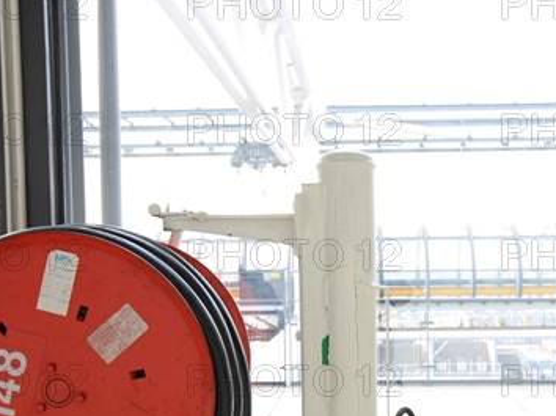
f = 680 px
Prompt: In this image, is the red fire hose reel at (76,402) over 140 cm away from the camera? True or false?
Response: False

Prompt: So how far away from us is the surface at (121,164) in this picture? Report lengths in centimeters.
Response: 180.9 cm

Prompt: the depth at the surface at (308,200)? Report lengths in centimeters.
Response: 128.3 cm

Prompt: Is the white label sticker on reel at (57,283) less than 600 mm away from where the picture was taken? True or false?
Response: False

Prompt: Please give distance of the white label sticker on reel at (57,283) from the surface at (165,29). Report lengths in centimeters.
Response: 96.2 cm

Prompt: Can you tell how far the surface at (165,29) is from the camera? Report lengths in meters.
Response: 1.806 m

